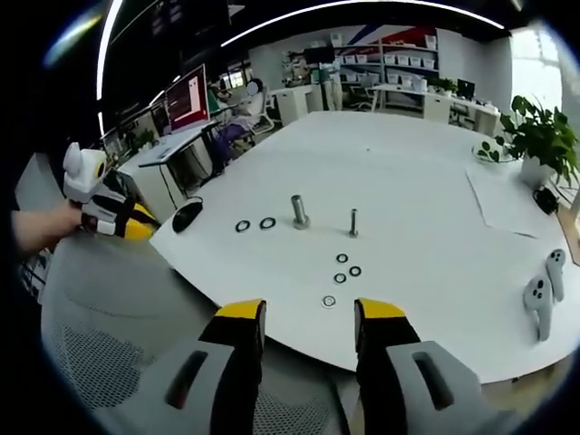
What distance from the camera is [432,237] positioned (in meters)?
0.295

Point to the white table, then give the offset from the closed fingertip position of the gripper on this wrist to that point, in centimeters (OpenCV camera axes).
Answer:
[426, 181], offset (31.0, -14.7, 29.1)

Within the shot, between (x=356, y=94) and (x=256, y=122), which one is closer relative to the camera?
(x=256, y=122)

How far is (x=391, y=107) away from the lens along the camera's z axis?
160.92 inches

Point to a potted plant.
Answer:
[541,145]

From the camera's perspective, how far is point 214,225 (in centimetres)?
43.3

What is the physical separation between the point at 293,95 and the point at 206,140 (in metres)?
2.976

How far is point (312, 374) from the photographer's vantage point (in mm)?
180

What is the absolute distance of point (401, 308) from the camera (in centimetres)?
22.3

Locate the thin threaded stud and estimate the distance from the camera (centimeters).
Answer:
(354, 222), 31.6 centimeters

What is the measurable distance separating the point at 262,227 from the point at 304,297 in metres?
0.186

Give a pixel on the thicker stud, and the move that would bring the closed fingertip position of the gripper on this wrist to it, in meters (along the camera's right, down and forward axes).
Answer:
(297, 211), offset (-0.020, -0.065, 0.227)

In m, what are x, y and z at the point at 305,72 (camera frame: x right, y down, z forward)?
(0.077, -3.494, 3.661)

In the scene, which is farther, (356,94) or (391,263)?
(356,94)

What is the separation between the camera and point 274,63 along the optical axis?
4.047m

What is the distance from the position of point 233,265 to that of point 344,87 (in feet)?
17.996

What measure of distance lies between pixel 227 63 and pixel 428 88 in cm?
514.4

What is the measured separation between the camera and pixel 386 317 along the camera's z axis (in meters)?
0.080

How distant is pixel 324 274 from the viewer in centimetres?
29.2

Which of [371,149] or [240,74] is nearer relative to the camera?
[371,149]

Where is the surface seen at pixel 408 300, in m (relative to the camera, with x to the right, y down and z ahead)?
(0.153, 0.121, 0.229)
